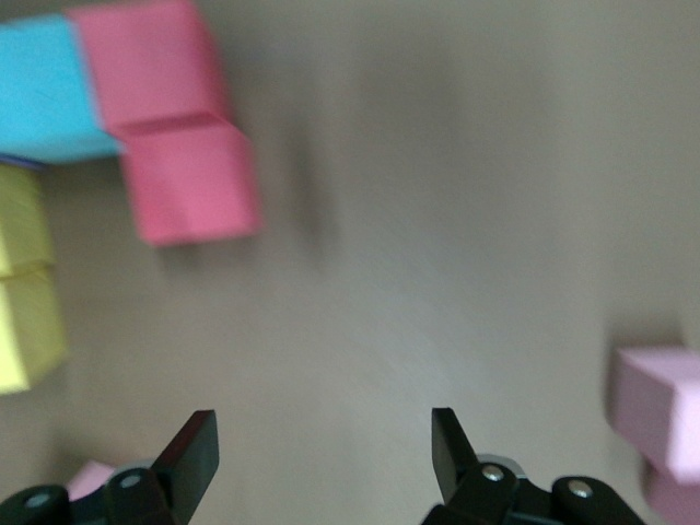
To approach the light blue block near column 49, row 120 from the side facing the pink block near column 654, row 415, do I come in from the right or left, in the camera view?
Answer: Right.
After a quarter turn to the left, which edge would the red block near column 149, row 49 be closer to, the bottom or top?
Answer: Bottom.
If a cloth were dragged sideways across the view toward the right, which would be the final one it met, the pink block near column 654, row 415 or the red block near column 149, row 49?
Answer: The pink block.
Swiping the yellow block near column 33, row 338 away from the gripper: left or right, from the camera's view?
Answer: Left.
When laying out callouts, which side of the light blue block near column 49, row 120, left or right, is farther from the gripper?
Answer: Left.
